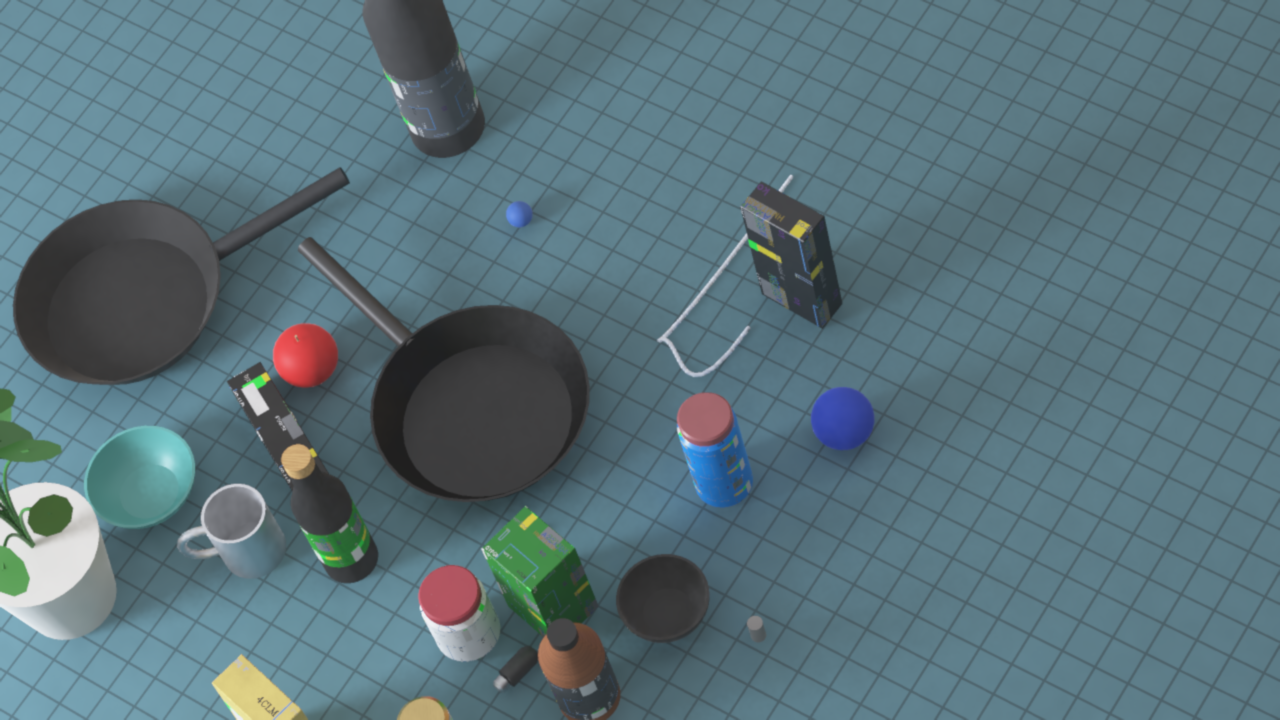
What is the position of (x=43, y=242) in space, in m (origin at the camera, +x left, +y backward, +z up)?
(0.675, -3.552, 0.133)

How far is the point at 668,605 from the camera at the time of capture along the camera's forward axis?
3.249 m

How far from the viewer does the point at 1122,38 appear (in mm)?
3508

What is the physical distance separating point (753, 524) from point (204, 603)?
0.592m

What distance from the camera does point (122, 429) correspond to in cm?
346.6

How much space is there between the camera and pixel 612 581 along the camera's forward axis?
3.277 meters

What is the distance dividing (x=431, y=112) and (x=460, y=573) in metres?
0.579

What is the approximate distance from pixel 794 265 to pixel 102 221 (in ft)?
2.704

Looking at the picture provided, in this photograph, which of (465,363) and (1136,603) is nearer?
(1136,603)

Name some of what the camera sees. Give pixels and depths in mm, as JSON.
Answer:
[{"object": "bottle", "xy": [578, 671], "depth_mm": 3101}, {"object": "plug", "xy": [516, 668], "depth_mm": 3221}]

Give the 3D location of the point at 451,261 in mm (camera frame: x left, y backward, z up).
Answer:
(211, -3505, 110)

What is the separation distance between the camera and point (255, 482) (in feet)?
11.171

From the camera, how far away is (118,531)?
3402mm

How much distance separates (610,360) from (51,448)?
63.8 centimetres

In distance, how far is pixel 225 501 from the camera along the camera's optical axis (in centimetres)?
332.6

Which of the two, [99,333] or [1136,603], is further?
[99,333]

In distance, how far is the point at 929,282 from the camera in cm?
339.3

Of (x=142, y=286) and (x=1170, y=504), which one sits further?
(x=142, y=286)
